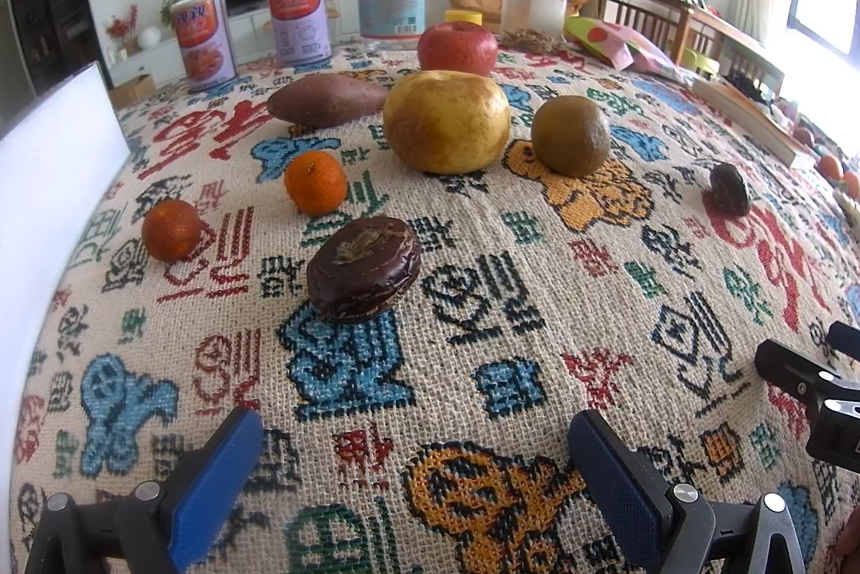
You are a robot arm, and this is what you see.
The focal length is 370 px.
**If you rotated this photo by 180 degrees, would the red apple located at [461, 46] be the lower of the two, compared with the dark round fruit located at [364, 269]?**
Yes

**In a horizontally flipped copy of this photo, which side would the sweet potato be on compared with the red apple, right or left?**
Right

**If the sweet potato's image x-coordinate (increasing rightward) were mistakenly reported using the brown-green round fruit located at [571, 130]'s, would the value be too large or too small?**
Too large

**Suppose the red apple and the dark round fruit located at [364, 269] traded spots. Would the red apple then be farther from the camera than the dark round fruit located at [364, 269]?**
No

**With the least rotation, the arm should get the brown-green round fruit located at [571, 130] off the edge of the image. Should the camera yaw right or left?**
Left

